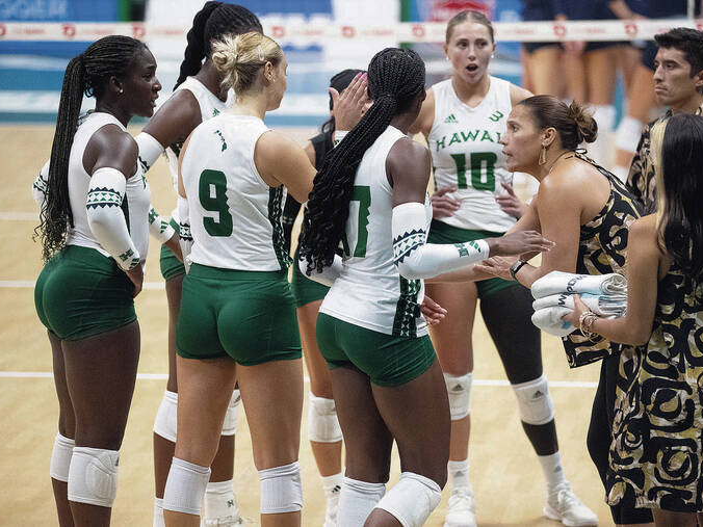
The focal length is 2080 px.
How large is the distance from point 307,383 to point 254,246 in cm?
610

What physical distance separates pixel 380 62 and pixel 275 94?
0.58 metres

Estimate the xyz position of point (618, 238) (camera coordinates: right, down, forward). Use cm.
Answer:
(85, -8, 660)

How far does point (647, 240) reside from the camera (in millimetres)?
5682

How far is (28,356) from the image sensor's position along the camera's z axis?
13.1 m

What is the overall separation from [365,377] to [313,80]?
20787mm

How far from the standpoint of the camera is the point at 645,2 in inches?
922

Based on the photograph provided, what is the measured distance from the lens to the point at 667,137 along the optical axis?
5.65 meters

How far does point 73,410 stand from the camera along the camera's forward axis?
24.9ft

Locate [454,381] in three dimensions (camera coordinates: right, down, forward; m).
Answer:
(0.45, 0.52, 9.06)

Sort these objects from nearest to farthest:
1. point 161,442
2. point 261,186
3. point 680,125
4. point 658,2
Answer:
1. point 680,125
2. point 261,186
3. point 161,442
4. point 658,2

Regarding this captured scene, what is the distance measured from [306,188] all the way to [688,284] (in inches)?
57.5

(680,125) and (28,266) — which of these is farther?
(28,266)

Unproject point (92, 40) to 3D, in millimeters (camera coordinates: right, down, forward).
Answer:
(-2981, -2569, 23866)

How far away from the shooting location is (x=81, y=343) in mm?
7193

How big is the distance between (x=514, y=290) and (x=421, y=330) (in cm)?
238

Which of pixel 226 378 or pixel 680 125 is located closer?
pixel 680 125

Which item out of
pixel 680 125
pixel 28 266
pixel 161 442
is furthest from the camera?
pixel 28 266

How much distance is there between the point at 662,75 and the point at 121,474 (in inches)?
126

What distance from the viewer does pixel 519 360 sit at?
8963 millimetres

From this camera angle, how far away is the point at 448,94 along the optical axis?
9.43m

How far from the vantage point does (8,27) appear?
23301 millimetres

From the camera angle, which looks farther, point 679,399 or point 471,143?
point 471,143
